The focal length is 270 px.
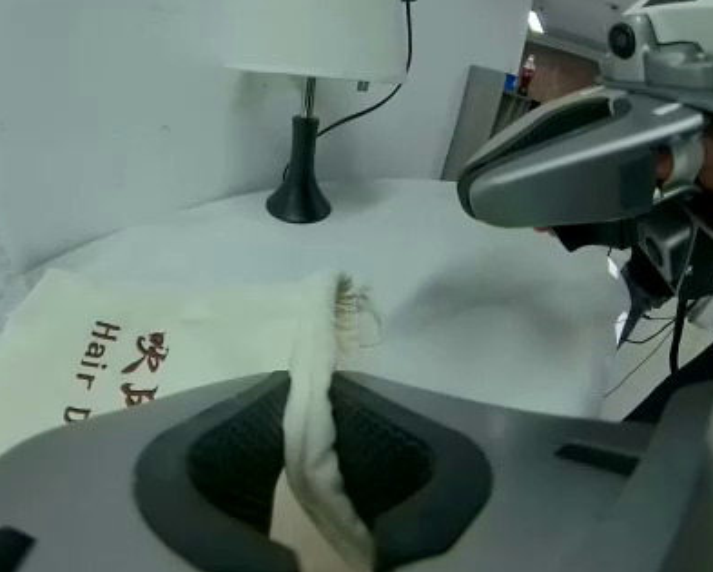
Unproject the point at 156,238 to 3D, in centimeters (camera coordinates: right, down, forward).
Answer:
(-25.1, -5.4, 28.5)

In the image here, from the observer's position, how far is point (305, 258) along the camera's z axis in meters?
0.320

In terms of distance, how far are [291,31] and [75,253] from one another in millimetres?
359

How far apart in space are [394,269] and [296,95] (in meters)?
0.322

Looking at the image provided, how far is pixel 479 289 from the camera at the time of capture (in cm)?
34.1

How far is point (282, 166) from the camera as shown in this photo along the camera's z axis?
437 mm

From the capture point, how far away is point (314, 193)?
37.6 cm

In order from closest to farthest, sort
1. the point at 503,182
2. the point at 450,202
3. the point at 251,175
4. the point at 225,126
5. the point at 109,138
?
the point at 503,182, the point at 109,138, the point at 225,126, the point at 251,175, the point at 450,202

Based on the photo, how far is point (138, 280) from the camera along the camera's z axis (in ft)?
0.775

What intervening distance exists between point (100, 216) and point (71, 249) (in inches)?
2.38

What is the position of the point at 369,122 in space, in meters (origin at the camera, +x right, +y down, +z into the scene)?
(0.040, -0.363, 0.551)

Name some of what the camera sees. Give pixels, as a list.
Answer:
- fabric (318, 374)

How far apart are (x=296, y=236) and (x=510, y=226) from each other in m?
0.278

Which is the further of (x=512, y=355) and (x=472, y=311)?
(x=472, y=311)

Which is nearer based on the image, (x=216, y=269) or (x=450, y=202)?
(x=216, y=269)

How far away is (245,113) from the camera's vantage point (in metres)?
0.324

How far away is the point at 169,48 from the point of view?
19.2 centimetres

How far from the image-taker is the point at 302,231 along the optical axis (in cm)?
35.7
